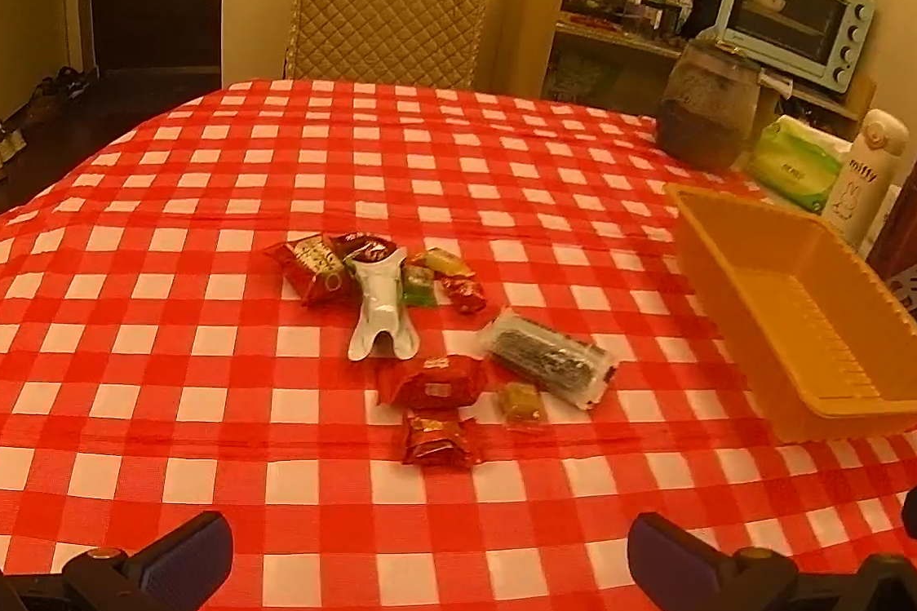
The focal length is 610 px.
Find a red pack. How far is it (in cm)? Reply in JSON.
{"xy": [454, 381], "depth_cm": 34.6}
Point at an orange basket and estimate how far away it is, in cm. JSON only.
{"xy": [835, 359], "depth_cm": 46.3}
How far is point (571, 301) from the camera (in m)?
0.457
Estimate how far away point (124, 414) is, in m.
0.324
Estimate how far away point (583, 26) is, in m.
1.094
